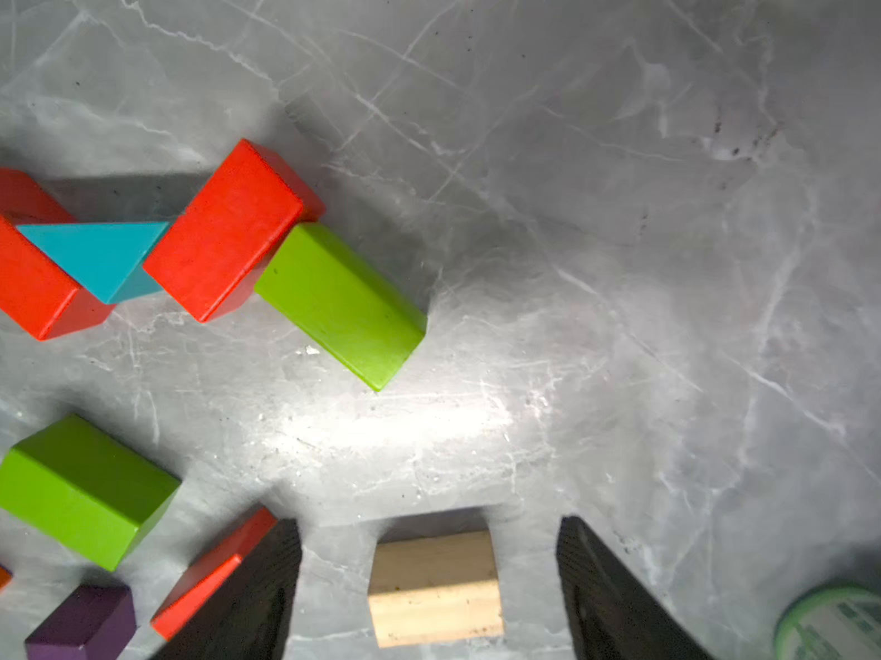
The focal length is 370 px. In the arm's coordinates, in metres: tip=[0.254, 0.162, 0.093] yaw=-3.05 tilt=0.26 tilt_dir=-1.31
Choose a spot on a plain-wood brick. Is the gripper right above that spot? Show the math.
Plain-wood brick: at (433, 583)
Where the gripper would land: (421, 402)
Offset right in the picture ≈ 0.006 m
Offset up in the picture ≈ -0.073 m
Picture right, in the arm's axes = (cos(yaw), sin(yaw)) = (cos(-3.05), sin(-3.05)) = (-0.996, -0.091)
Picture up, in the arm's axes = (-sin(yaw), cos(yaw)) = (0.091, -0.996)
Move = offset right × picture right + offset up × picture up = 0.006 × (-0.996, -0.091) + (-0.073) × (0.091, -0.996) = (-0.013, 0.072) m
New position = tip + move = (0.254, 0.162) + (-0.013, 0.072) = (0.241, 0.234) m
Distance to move = √((-0.013)² + 0.072²) = 0.073 m
Lined up (within 0.02 m)? 0.073 ≥ 0.02, so no
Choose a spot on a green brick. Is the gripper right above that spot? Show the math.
Green brick: at (340, 302)
Where the gripper would land: (421, 402)
Offset right in the picture ≈ -0.030 m
Offset up in the picture ≈ 0.049 m
Picture right, in the arm's axes = (cos(yaw), sin(yaw)) = (cos(-3.05), sin(-3.05)) = (-0.996, -0.091)
Picture up, in the arm's axes = (-sin(yaw), cos(yaw)) = (0.091, -0.996)
Move = offset right × picture right + offset up × picture up = -0.030 × (-0.996, -0.091) + 0.049 × (0.091, -0.996) = (0.034, -0.046) m
New position = tip + move = (0.254, 0.162) + (0.034, -0.046) = (0.288, 0.116) m
Distance to move = √(0.034² + (-0.046)²) = 0.057 m
Lined up (within 0.02 m)? 0.057 ≥ 0.02, so no
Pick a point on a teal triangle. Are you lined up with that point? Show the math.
Teal triangle: at (98, 254)
Where the gripper would land: (421, 402)
Offset right in the picture ≈ -0.119 m
Offset up in the picture ≈ 0.065 m
Picture right, in the arm's axes = (cos(yaw), sin(yaw)) = (cos(-3.05), sin(-3.05)) = (-0.996, -0.091)
Picture up, in the arm's axes = (-sin(yaw), cos(yaw)) = (0.091, -0.996)
Move = offset right × picture right + offset up × picture up = -0.119 × (-0.996, -0.091) + 0.065 × (0.091, -0.996) = (0.124, -0.054) m
New position = tip + move = (0.254, 0.162) + (0.124, -0.054) = (0.378, 0.108) m
Distance to move = √(0.124² + (-0.054)²) = 0.135 m
Lined up (within 0.02 m)? 0.135 ≥ 0.02, so no
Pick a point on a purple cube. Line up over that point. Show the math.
Purple cube: at (79, 624)
Where the gripper would land: (421, 402)
Offset right in the picture ≈ -0.170 m
Offset up in the picture ≈ -0.106 m
Picture right, in the arm's axes = (cos(yaw), sin(yaw)) = (cos(-3.05), sin(-3.05)) = (-0.996, -0.091)
Picture up, in the arm's axes = (-sin(yaw), cos(yaw)) = (0.091, -0.996)
Move = offset right × picture right + offset up × picture up = -0.170 × (-0.996, -0.091) + (-0.106) × (0.091, -0.996) = (0.160, 0.121) m
New position = tip + move = (0.254, 0.162) + (0.160, 0.121) = (0.414, 0.283) m
Distance to move = √(0.160² + 0.121²) = 0.201 m
Lined up before the move (within 0.02 m)? 0.201 ≥ 0.02, so no
